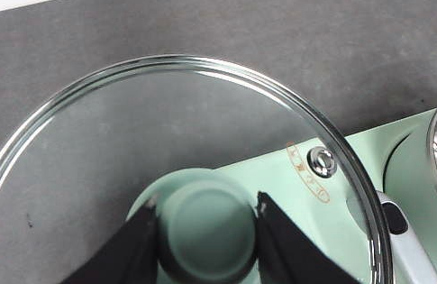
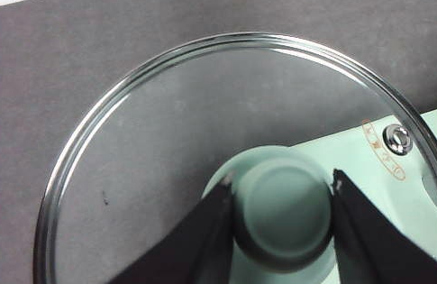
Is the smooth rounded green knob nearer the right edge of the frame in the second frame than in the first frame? yes
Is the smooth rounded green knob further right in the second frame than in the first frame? yes
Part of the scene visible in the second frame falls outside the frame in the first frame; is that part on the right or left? left
